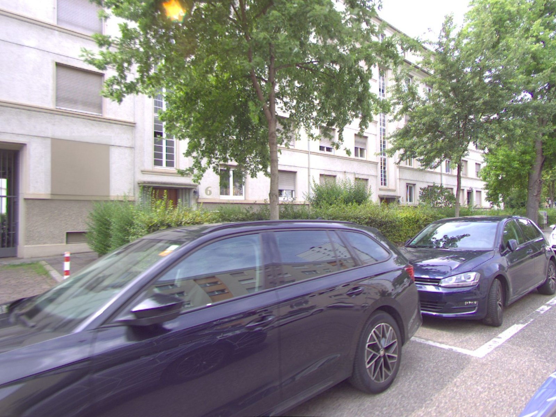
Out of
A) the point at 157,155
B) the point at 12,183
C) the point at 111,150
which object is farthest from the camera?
the point at 157,155

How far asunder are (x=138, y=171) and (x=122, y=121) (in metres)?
2.04

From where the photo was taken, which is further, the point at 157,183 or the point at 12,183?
the point at 157,183

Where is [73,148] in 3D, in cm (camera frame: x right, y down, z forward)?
(-773, -219, 1318)

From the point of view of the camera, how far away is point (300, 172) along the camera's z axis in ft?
67.0

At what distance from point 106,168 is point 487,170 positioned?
2385 cm

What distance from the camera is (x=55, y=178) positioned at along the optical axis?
505 inches

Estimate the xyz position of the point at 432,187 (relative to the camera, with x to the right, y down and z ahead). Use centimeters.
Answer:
(1199, -156, 2656)

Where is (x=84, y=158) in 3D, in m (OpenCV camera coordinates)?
(-7.43, -1.86, 13.40)

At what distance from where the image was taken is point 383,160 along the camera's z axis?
87.9 ft

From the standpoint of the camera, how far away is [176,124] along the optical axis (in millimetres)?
10703

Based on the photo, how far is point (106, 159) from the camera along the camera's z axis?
541 inches

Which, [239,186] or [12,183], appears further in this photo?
[239,186]

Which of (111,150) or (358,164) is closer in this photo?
(111,150)

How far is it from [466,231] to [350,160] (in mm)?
16426

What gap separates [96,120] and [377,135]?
1907 centimetres

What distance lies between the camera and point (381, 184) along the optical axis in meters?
26.1

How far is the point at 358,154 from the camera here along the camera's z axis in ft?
80.1

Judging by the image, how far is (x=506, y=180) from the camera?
25.4 metres

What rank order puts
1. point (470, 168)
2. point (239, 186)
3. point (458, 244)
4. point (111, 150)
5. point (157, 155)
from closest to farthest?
1. point (458, 244)
2. point (111, 150)
3. point (157, 155)
4. point (239, 186)
5. point (470, 168)

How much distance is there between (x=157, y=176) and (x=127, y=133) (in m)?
2.04

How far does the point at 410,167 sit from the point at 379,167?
4.18 metres

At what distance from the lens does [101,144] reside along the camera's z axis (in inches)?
536
